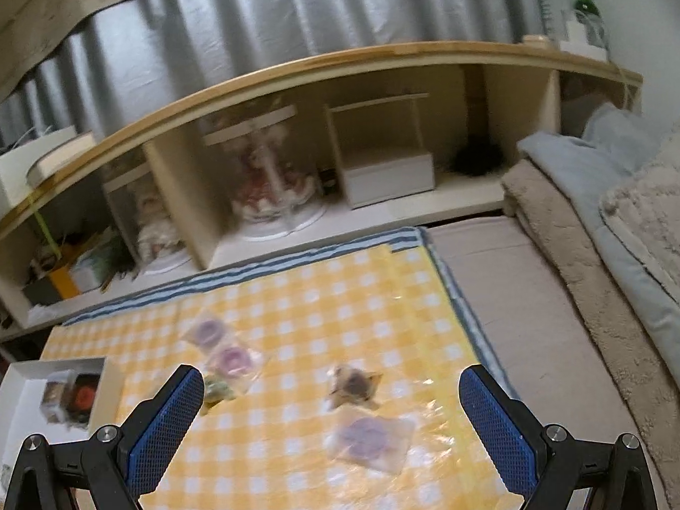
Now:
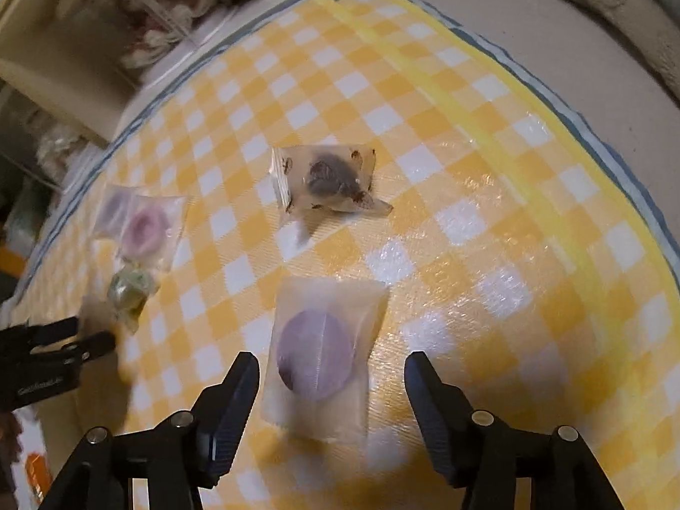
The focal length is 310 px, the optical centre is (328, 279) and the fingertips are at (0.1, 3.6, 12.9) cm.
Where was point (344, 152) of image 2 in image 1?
[367, 375]
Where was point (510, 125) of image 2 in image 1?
[453, 377]
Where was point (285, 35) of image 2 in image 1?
[356, 272]
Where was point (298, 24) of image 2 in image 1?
[366, 266]
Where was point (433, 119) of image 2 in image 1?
[416, 365]
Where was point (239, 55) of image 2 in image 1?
[324, 272]
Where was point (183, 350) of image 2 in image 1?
[242, 439]
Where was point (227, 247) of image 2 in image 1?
[287, 396]
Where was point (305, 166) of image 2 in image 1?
[347, 376]
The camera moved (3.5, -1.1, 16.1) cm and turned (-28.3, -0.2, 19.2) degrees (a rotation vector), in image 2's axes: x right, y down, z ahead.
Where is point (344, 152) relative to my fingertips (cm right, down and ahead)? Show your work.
Same point in image 1: (367, 375)
Lens distortion: too large to triangulate
Estimated depth ≈ 14.1 cm
Right of the camera ≈ 0.8 cm
Down from the camera ≈ -6.2 cm
Offset = (right, down, depth) − fingertips = (0.8, -6.2, 14.1) − (0.1, 3.6, 12.9) = (0.7, -9.8, 1.2) cm
Between the fingers? no
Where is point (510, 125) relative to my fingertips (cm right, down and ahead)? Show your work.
Same point in image 1: (453, 377)
Lens distortion: too large to triangulate
Estimated depth ≈ 12.9 cm
Right of the camera ≈ 9.6 cm
Down from the camera ≈ -8.2 cm
Offset = (right, down, depth) − fingertips = (9.6, -8.2, 12.9) − (0.1, 3.6, 12.9) = (9.5, -11.8, 0.0) cm
Between the fingers? no
